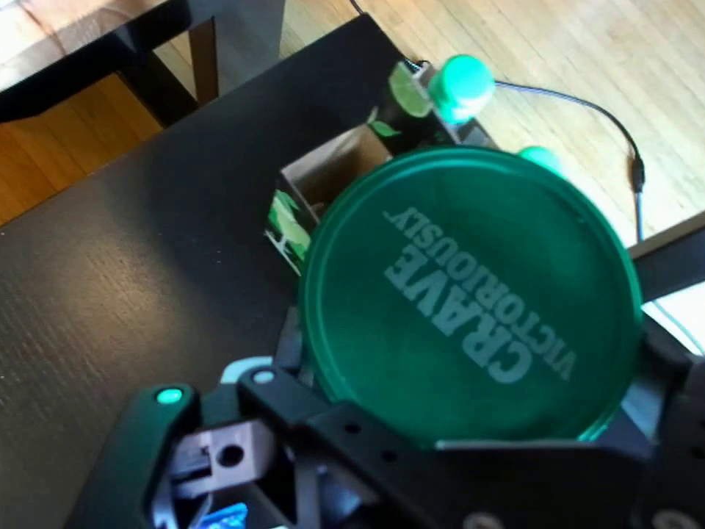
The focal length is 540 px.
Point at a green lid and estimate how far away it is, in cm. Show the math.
Location: (470, 298)
Edges: (299, 297), (638, 289)
Size in pixels = √((638 - 299)² + (297 - 289)²) = 339 px
Actual size ≈ 8.8 cm
Depth = focal length × actual size / size in pixels = 540 × 8.8 / 339 = 14.0 cm
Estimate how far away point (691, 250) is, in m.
0.378
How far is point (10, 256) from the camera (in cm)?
34.1
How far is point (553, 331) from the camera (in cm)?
13.7
